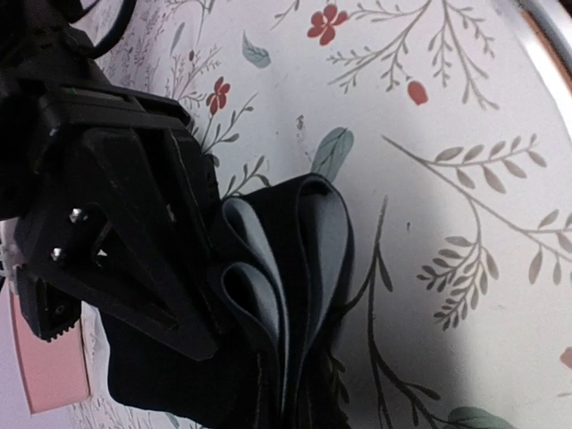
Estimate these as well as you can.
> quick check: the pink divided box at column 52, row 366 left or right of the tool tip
Left.
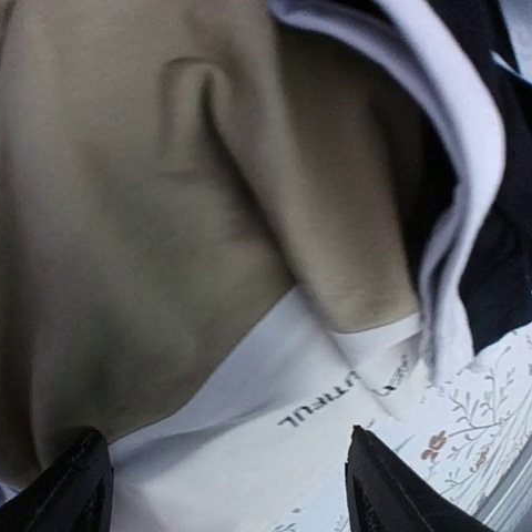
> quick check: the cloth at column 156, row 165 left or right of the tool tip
Left.
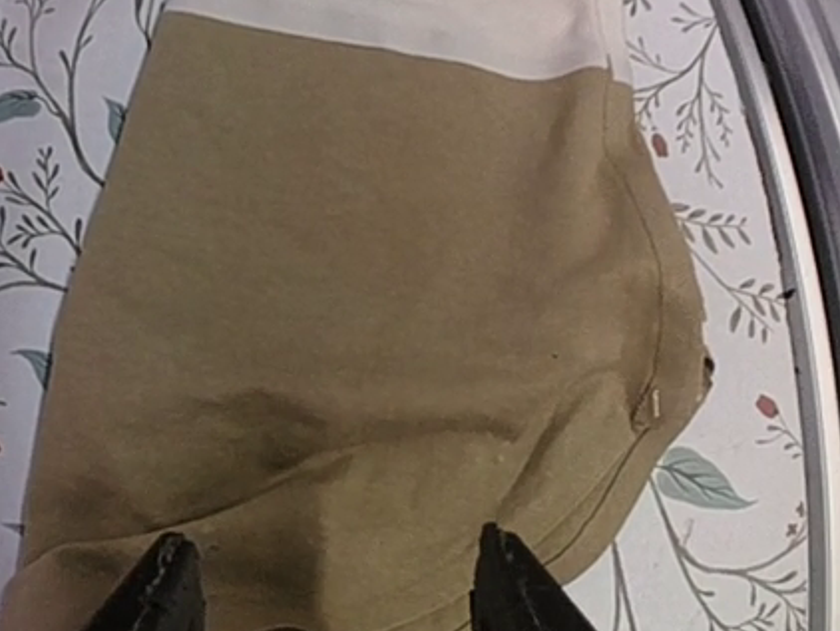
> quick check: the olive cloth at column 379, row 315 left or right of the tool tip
Right.
